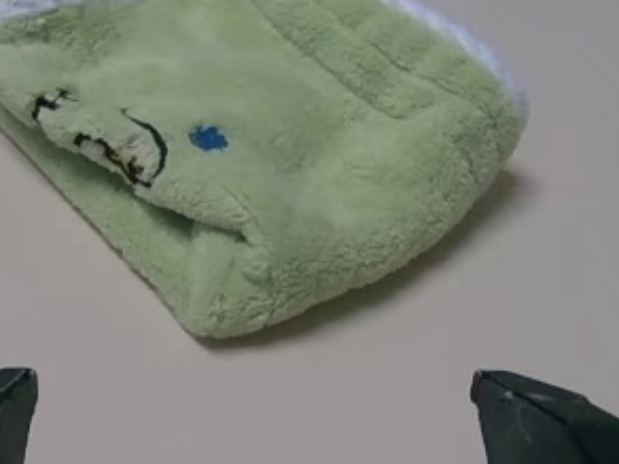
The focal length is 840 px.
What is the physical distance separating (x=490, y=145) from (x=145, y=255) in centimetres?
10.4

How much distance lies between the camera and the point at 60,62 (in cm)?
25.2

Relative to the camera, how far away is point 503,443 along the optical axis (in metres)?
0.118

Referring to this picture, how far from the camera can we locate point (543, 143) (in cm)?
30.9

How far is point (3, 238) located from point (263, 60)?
100 mm

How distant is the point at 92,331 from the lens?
0.702 feet

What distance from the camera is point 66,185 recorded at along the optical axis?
24.7cm

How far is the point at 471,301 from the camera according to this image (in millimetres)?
244

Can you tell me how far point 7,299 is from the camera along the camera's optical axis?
0.218 metres

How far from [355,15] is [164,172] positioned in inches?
3.45

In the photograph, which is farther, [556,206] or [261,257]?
[556,206]

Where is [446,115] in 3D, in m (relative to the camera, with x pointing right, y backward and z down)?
(0.038, -0.252, -0.032)

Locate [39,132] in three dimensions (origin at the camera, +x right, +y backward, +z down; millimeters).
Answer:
(-84, -257, -31)

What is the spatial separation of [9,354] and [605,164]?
20.7 cm

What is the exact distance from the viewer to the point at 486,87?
25.3cm

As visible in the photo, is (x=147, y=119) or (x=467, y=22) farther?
(x=467, y=22)

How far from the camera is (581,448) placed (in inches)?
3.93

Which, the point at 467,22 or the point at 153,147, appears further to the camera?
the point at 467,22

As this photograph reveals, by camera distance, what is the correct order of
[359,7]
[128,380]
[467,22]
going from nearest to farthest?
[128,380] < [359,7] < [467,22]

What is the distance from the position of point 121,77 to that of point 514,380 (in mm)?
166

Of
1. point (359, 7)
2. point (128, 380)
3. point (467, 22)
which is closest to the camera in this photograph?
point (128, 380)

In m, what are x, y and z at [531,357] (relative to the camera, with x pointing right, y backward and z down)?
(0.058, -0.232, 0.034)

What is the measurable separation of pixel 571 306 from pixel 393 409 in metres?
0.069
